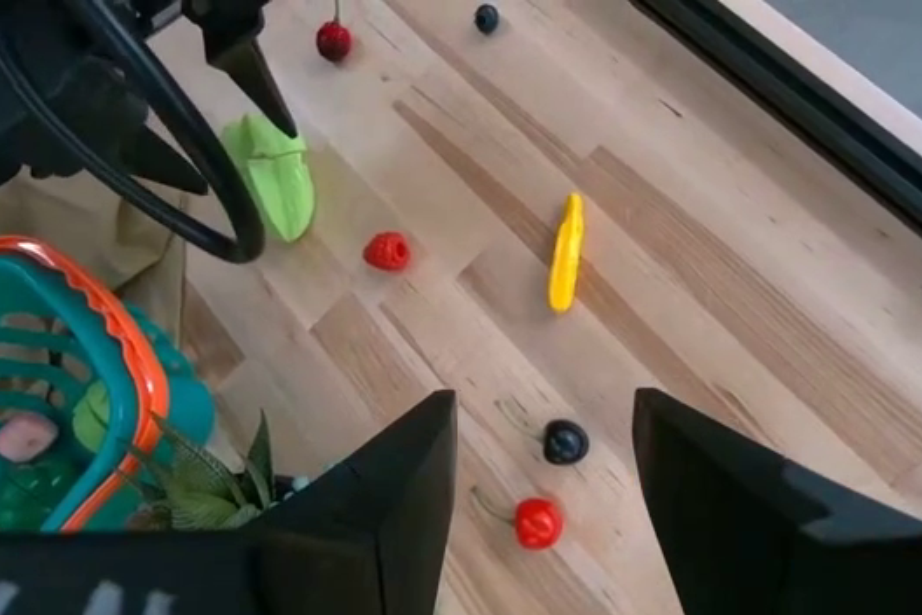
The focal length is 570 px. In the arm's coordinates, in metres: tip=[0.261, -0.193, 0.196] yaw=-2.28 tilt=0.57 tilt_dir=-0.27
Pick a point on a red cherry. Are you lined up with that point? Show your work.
Red cherry: pixel (540, 523)
Going straight down, the gripper lands at: (617, 406)
Offset right in the image ≈ -0.041 m
Offset up in the image ≈ -0.060 m
Image right, in the arm's axes = (cos(yaw), sin(yaw)) = (cos(-2.28), sin(-2.28)) = (-0.651, -0.759)
Image up, in the arm's axes = (-sin(yaw), cos(yaw)) = (0.759, -0.651)
Move = offset right × image right + offset up × image up = -0.041 × (-0.651, -0.759) + (-0.060) × (0.759, -0.651) = (-0.019, 0.070) m
Goal = tip + move = (0.261, -0.193) + (-0.019, 0.070) = (0.242, -0.123) m
Distance to move = √((-0.019)² + 0.070²) = 0.073 m
Lined up (within 0.02 m)? 0.073 ≥ 0.02, so no
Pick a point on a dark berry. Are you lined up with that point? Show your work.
Dark berry: pixel (566, 437)
Going straight down, the gripper lands at: (617, 406)
Offset right in the image ≈ -0.025 m
Offset up in the image ≈ -0.015 m
Image right, in the arm's axes = (cos(yaw), sin(yaw)) = (cos(-2.28), sin(-2.28)) = (-0.651, -0.759)
Image up, in the arm's axes = (-sin(yaw), cos(yaw)) = (0.759, -0.651)
Move = offset right × image right + offset up × image up = -0.025 × (-0.651, -0.759) + (-0.015) × (0.759, -0.651) = (0.005, 0.029) m
Goal = tip + move = (0.261, -0.193) + (0.005, 0.029) = (0.266, -0.164) m
Distance to move = √(0.005² + 0.029²) = 0.029 m
Lined up (within 0.02 m)? 0.029 ≥ 0.02, so no
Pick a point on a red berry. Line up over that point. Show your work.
Red berry: pixel (388, 247)
Going straight down, the gripper lands at: (617, 406)
Offset right in the image ≈ -0.125 m
Offset up in the image ≈ 0.090 m
Image right, in the arm's axes = (cos(yaw), sin(yaw)) = (cos(-2.28), sin(-2.28)) = (-0.651, -0.759)
Image up, in the arm's axes = (-sin(yaw), cos(yaw)) = (0.759, -0.651)
Move = offset right × image right + offset up × image up = -0.125 × (-0.651, -0.759) + 0.090 × (0.759, -0.651) = (0.150, 0.036) m
Goal = tip + move = (0.261, -0.193) + (0.150, 0.036) = (0.411, -0.157) m
Distance to move = √(0.150² + 0.036²) = 0.154 m
Lined up before moving (within 0.02 m)? 0.154 ≥ 0.02, so no
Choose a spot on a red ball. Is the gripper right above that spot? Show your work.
Red ball: pixel (334, 35)
Going straight down, the gripper lands at: (617, 406)
Offset right in the image ≈ -0.166 m
Offset up in the image ≈ 0.230 m
Image right, in the arm's axes = (cos(yaw), sin(yaw)) = (cos(-2.28), sin(-2.28)) = (-0.651, -0.759)
Image up, in the arm's axes = (-sin(yaw), cos(yaw)) = (0.759, -0.651)
Move = offset right × image right + offset up × image up = -0.166 × (-0.651, -0.759) + 0.230 × (0.759, -0.651) = (0.283, -0.024) m
Goal = tip + move = (0.261, -0.193) + (0.283, -0.024) = (0.544, -0.217) m
Distance to move = √(0.283² + (-0.024)²) = 0.284 m
Lined up (within 0.02 m)? 0.284 ≥ 0.02, so no
